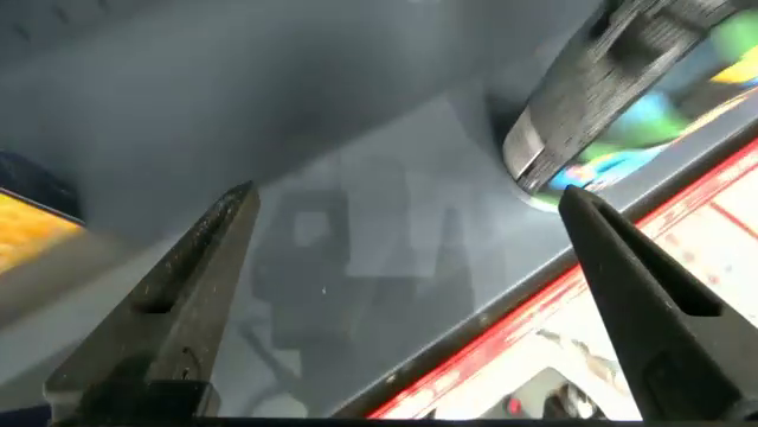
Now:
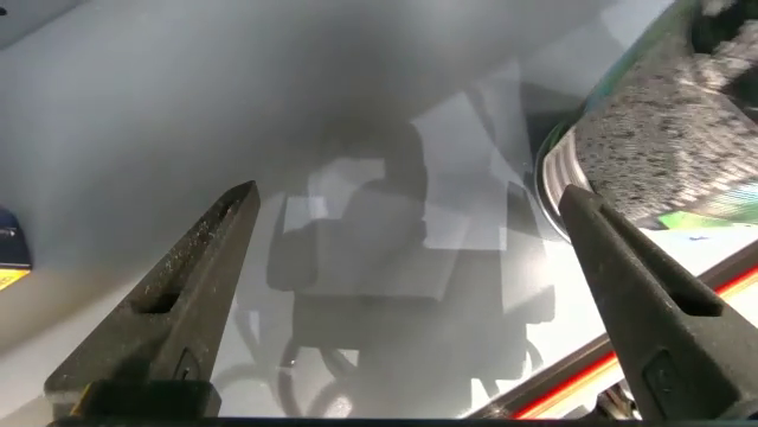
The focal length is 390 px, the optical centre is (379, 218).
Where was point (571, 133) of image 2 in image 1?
[525, 116]
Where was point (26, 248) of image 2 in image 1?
[79, 206]
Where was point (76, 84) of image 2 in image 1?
[125, 78]
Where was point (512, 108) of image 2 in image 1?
[480, 110]
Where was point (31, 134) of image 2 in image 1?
[82, 116]
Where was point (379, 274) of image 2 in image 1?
[390, 225]
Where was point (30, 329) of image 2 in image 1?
[82, 277]
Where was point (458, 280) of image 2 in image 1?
[449, 228]
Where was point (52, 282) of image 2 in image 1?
[103, 238]
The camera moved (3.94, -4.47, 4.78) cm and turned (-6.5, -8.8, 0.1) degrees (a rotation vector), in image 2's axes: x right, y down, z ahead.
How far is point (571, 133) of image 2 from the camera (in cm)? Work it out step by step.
In image 1: (525, 116)
Lens distortion: small
Without the rotation = (525, 116) rotated by (6.5, 8.8, -0.1) degrees = (605, 57)
Parallax in y = 57 - 133 = -76 px
Pixels from centre = 57 - 218 = -161 px
Depth = (focal length * move down - pixels from centre * move ahead) / parallax = (390 * (-4.47) - (-161) * 4.78) / (-76) = (-1743.3 - (-769.58)) / (-76) = -973.72 / (-76) = 12.8 cm
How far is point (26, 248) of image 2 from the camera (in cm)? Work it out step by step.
In image 1: (79, 206)
Lens distortion: small
Without the rotation = (79, 206) rotated by (6.5, 8.8, -0.1) degrees = (163, 165)
Parallax in x = 163 - 26 = 137 px
Pixels from centre = 163 - 379 = -216 px
Depth = (focal length * move right - pixels from centre * move ahead) / parallax = (390 * 3.94 - (-216) * 4.78) / 137 = (1536.6 - (-1032.48)) / 137 = 2569.08 / 137 = 18.8 cm
